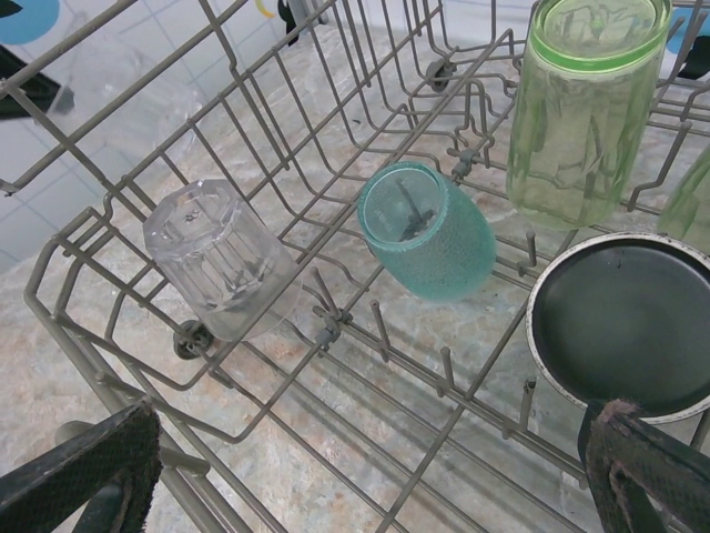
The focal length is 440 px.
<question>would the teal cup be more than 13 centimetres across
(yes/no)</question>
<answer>no</answer>
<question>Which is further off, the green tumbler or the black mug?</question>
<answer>the green tumbler</answer>
